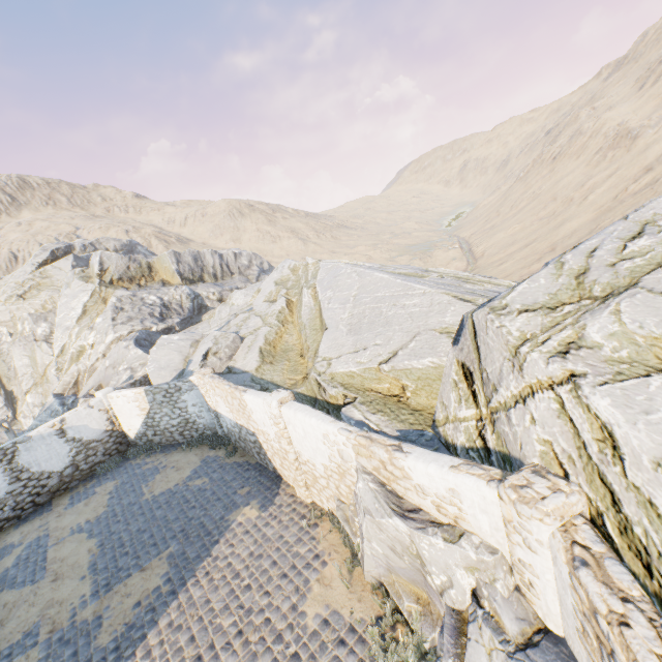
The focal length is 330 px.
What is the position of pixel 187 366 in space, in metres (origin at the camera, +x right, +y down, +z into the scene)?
(-7.14, 1.78, 16.50)

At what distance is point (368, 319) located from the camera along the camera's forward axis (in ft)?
39.4

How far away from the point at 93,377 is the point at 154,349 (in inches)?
294

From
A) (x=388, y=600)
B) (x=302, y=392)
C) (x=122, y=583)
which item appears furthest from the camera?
(x=302, y=392)

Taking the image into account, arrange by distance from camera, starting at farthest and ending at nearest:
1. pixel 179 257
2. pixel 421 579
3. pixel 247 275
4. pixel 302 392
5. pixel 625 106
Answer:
pixel 625 106 > pixel 247 275 > pixel 179 257 > pixel 302 392 > pixel 421 579

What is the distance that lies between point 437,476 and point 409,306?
269 inches

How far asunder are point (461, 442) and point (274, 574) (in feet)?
17.1

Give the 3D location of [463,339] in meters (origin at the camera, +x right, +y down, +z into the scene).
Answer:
(2.85, 0.19, 7.09)

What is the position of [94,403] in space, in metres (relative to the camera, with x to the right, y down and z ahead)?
(-10.96, 3.38, 15.34)

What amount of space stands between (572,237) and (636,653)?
4282cm

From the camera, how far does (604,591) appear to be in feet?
9.73

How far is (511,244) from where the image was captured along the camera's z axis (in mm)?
45906

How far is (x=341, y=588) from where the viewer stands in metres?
6.80

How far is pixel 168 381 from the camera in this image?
647 inches

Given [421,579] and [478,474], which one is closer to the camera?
[478,474]

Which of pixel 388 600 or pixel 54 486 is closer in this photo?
pixel 388 600

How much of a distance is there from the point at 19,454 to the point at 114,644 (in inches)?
399

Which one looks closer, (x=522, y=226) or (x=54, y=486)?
(x=54, y=486)

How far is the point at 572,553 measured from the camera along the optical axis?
333cm

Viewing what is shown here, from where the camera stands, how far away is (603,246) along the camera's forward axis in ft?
21.0

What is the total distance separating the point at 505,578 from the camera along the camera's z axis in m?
4.48

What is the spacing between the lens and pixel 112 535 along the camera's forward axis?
34.6 ft

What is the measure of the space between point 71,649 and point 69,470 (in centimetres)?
928
